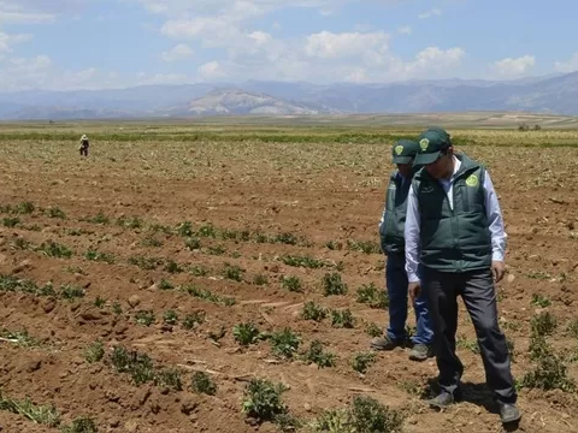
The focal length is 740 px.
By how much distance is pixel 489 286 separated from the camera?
18.9 feet

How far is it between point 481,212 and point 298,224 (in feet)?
30.3

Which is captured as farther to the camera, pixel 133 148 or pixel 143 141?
pixel 143 141

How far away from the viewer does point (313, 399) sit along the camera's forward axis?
6385mm

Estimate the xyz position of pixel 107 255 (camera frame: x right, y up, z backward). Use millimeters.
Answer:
(-2890, -624, -11805)

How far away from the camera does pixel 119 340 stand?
7985 mm

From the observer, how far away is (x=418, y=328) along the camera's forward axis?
24.1 feet

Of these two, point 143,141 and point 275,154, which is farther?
point 143,141

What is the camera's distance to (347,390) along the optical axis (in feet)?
21.6

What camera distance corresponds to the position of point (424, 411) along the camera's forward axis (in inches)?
240

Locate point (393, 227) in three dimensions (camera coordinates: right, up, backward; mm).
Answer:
(1005, -110, -7169)

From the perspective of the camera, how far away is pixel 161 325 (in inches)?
332

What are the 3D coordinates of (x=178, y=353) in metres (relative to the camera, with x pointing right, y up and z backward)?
(-1.11, -1.38, -7.49)

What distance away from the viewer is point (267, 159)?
32.1 meters

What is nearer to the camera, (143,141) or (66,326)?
(66,326)

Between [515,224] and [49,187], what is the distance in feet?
42.6

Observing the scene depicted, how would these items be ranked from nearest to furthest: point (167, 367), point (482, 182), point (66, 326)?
point (482, 182) → point (167, 367) → point (66, 326)

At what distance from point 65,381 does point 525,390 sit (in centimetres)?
416

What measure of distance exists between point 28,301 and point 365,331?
4.18 meters

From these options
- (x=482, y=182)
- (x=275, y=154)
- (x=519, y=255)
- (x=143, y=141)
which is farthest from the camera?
(x=143, y=141)

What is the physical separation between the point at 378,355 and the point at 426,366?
1.66ft

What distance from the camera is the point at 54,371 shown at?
7060 mm

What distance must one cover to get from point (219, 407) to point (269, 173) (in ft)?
63.6
